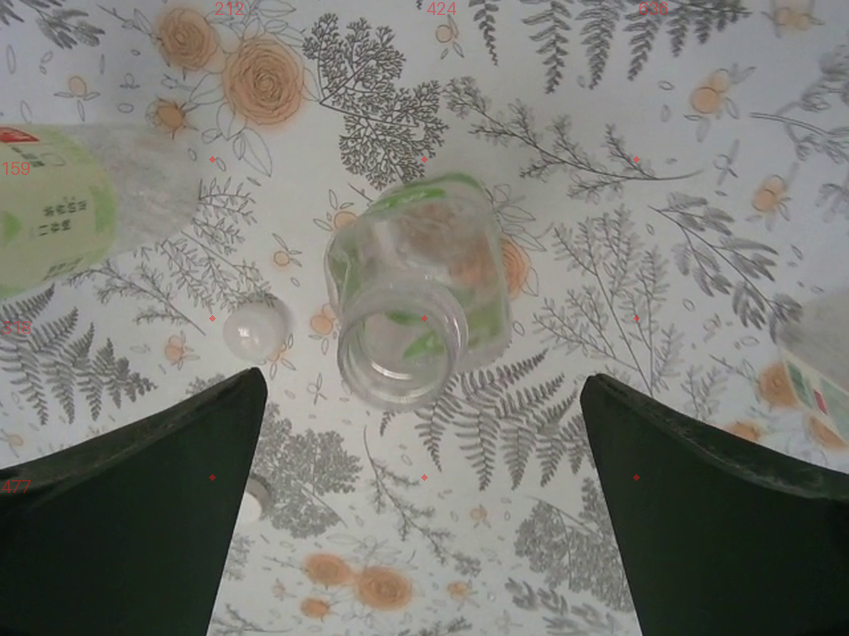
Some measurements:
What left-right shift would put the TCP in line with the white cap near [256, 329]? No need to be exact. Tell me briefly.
Close to 9 cm left.
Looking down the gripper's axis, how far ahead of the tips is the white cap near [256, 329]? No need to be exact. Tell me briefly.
Estimated 10 cm.
